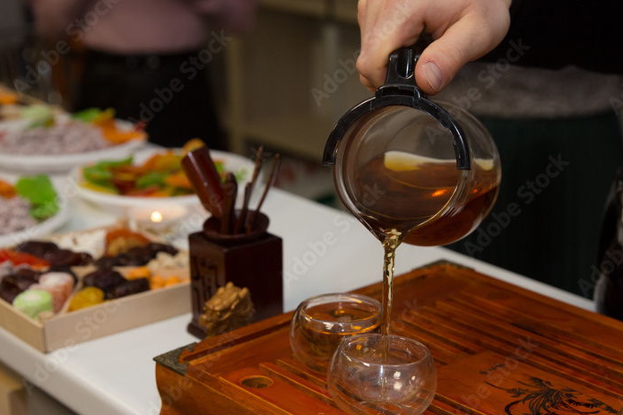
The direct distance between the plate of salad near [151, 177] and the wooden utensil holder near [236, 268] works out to 0.42 m.
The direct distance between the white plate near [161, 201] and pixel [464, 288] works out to 0.46 m.
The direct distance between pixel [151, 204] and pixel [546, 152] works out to 0.61 m.
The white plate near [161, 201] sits 1.60 m from the camera.
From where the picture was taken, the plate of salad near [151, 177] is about 1.65 m away.
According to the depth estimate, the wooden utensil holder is 1.27 m from the camera.
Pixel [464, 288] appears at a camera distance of 1.31 m.
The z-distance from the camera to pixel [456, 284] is 1.32 m.
